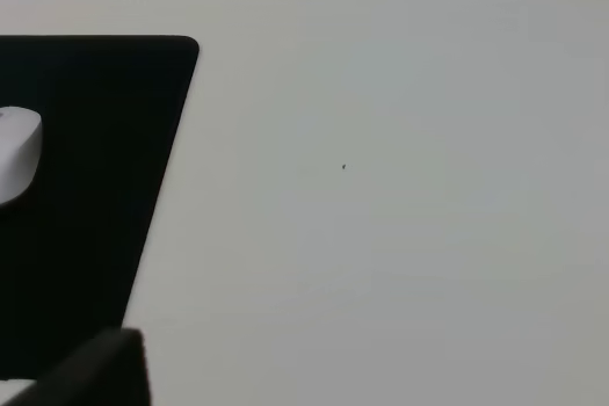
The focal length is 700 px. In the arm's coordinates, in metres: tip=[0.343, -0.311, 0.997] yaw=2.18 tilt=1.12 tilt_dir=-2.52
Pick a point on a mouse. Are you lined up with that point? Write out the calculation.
Mouse: at (17, 154)
Going straight down, the gripper lands: below the picture
Offset right in the picture ~ -0.233 m
Offset up in the picture ~ 0.271 m
Picture right, in the arm's axes = (cos(yaw), sin(yaw)) = (cos(2.18), sin(2.18)) = (-0.572, 0.820)
Picture up, in the arm's axes = (-sin(yaw), cos(yaw)) = (-0.820, -0.572)
Move = offset right * picture right + offset up * picture up = -0.233 * (-0.572, 0.820) + 0.271 * (-0.820, -0.572) = (-0.089, -0.346) m
Goal = tip + move = (0.343, -0.311) + (-0.089, -0.346) = (0.254, -0.657) m
Length of the move = sqrt((-0.089)**2 + (-0.346)**2) = 0.357 m
Lined up (within 0.02 m)? 0.357 >= 0.02, so no
